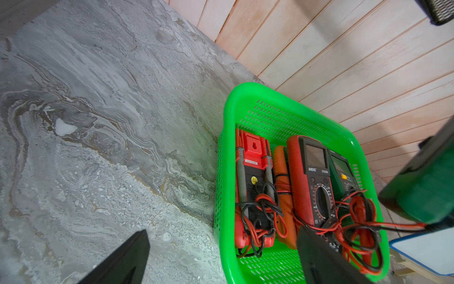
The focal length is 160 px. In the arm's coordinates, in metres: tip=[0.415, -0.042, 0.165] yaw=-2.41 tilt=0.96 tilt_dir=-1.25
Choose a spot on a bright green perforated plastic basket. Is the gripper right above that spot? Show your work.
Bright green perforated plastic basket: pixel (259, 110)
Going straight down, the gripper lands at: (168, 222)
Error right in the picture ≈ 0.115 m
Error up in the picture ≈ 0.163 m
Picture right, in the arm's axes = (cos(yaw), sin(yaw)) = (cos(-2.41), sin(-2.41)) = (-0.744, -0.668)
Picture up, in the arm's axes = (-sin(yaw), cos(yaw)) = (0.668, -0.744)
Move = error right × picture right + error up × picture up = 0.115 × (-0.744, -0.668) + 0.163 × (0.668, -0.744) = (0.023, -0.198) m
Goal = tip + move = (0.415, -0.042) + (0.023, -0.198) = (0.438, -0.240) m
Distance to move = √(0.023² + (-0.198)²) = 0.199 m
Lined up (within 0.02 m)? 0.199 ≥ 0.02, so no
